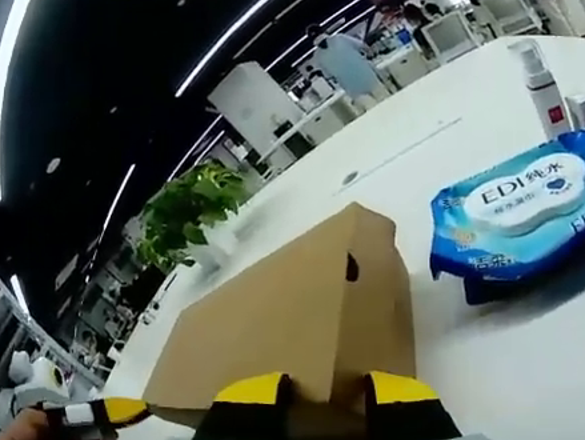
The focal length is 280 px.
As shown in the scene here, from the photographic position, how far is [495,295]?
148mm

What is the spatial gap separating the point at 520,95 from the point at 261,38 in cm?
532.2

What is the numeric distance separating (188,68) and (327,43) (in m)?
2.596

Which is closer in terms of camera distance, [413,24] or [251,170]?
[413,24]

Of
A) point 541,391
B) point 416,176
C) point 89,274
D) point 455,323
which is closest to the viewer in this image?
point 541,391

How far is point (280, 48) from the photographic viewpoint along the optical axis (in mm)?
5141

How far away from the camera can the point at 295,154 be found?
4498 mm

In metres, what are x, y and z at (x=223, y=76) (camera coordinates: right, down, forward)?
(-1.403, -2.815, 4.894)

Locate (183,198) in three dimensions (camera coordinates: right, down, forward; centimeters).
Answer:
(-29.1, -6.3, 71.0)

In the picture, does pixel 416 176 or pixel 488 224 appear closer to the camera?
pixel 488 224

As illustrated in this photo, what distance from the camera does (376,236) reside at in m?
0.183

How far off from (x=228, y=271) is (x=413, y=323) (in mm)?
569

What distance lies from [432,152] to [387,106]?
1.851 ft

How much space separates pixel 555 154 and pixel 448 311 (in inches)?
6.31

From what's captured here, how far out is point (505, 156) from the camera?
0.249m

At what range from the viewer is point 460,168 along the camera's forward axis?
11.86 inches

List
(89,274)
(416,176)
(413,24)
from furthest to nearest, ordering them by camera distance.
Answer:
(89,274), (413,24), (416,176)

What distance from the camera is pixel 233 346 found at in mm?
170

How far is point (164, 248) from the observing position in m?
0.706

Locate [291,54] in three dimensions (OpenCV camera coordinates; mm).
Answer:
(-123, -3526, 5223)

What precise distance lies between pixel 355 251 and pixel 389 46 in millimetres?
5636

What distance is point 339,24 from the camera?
4825mm

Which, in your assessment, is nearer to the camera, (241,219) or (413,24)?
(241,219)
